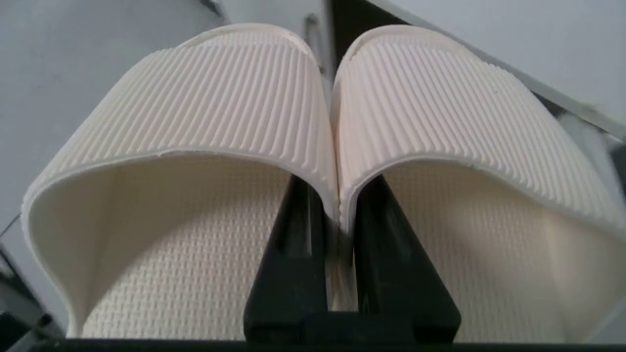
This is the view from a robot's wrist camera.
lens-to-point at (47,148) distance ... 1.28 m.
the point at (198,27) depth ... 1.29 m.
